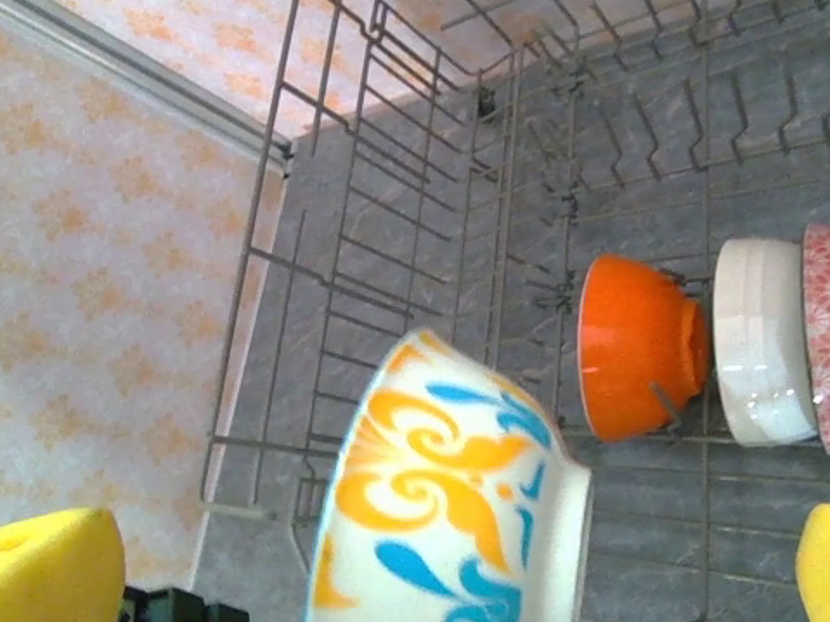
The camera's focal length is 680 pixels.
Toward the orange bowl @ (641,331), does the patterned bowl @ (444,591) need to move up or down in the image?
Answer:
up
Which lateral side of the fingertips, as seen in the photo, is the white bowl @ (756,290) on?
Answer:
right
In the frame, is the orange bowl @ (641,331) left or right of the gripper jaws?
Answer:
right
